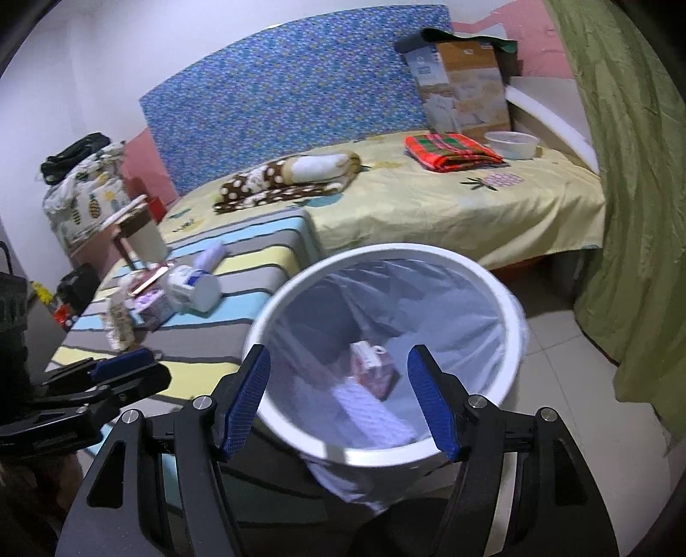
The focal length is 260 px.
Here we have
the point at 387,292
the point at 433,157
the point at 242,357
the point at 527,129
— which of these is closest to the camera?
the point at 242,357

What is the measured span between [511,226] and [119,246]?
876mm

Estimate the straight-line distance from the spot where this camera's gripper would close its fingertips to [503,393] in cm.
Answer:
11.5

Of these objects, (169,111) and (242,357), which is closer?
(242,357)

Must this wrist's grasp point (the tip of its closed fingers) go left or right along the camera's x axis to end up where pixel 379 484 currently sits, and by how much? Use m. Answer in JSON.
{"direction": "right", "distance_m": 0.035}

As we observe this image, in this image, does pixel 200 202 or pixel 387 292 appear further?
pixel 200 202

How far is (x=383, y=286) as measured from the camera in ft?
1.08

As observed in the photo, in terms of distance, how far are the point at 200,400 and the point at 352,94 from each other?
152.2cm

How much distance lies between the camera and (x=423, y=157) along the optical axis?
29.03 inches

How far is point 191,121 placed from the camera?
3.960ft

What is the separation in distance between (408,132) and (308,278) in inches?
51.86

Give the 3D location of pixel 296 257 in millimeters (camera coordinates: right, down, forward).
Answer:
(-58, -42, 401)

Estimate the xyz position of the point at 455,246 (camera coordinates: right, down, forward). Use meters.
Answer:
(0.280, -0.089, 0.563)

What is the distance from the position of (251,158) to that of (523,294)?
1.55 m

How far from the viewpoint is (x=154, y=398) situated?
0.21 meters

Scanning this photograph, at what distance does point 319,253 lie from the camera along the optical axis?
1.686 feet

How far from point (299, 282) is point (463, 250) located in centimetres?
44.5

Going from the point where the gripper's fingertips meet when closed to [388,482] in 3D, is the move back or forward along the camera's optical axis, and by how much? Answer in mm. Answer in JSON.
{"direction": "forward", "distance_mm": 40}

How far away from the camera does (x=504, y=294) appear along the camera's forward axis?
0.20m

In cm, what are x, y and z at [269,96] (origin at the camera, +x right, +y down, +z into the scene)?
(-36.5, -104.4, 115.4)

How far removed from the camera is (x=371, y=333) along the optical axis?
0.36 meters

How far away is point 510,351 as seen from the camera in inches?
6.20

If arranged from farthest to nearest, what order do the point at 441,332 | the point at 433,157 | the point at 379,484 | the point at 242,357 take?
1. the point at 433,157
2. the point at 441,332
3. the point at 242,357
4. the point at 379,484

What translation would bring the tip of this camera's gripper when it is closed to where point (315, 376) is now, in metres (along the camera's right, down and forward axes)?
(-0.024, 0.072, 0.169)

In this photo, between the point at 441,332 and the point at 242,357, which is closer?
the point at 242,357

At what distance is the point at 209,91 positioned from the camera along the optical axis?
109.8 centimetres

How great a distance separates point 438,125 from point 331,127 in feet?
1.91
